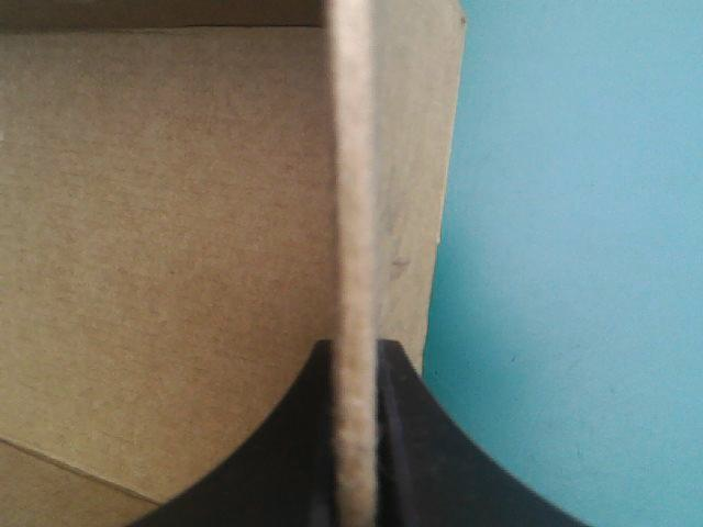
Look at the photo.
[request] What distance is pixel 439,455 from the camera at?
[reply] 7.6cm
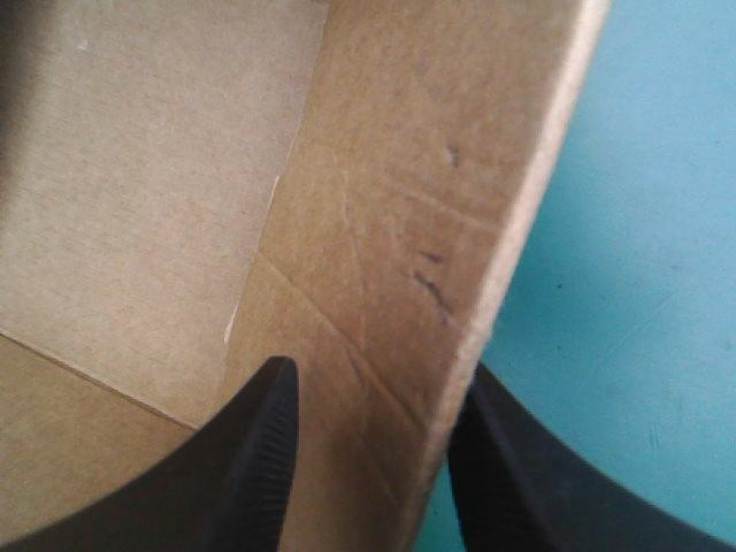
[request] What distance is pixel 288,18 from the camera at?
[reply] 19.2cm
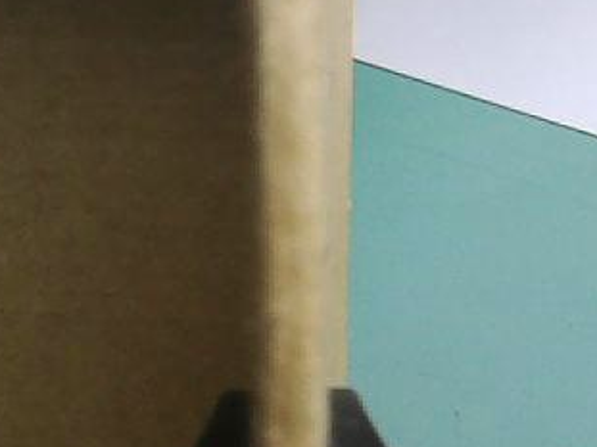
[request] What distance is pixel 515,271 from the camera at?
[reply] 56.2cm
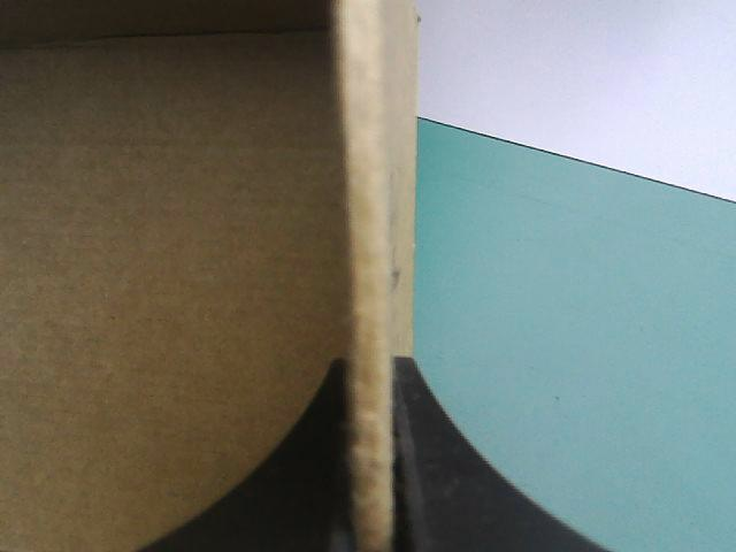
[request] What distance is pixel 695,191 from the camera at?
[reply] 49.2cm
